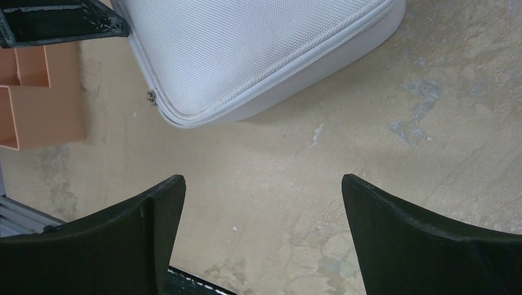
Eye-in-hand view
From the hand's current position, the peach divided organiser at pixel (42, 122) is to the left.
